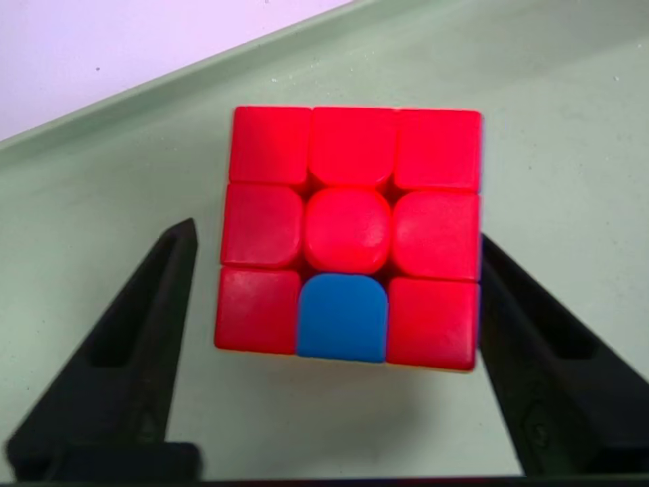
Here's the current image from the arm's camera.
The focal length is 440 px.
1. Looking at this photo, what's the depth of the puzzle cube seen at 348,230 (mm)? Return JSON.
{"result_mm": 96}
2. Distance of the surface at 17,111 from the lens (mm)? Return JSON.
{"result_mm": 169}
3. distance camera the surface at 28,40
Give it in mm. Return JSON.
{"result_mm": 174}
4. Between the puzzle cube seen at 348,230 and the surface at 17,111, what's the distance (mm)? Return JSON.
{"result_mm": 159}
5. Could you estimate how far the surface at 362,450 is from the camera (mm)? Return JSON.
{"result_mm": 143}
6. distance the surface at 326,410 and the surface at 436,447
Give it in mm. Return JSON.
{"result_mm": 37}
7. Give me the direct distance from the surface at 362,450 to the surface at 28,40. Give it in mm. Return JSON.
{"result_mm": 209}
8. Give the depth of the surface at 38,372 relative to the camera. Give it in mm. Return JSON.
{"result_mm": 152}
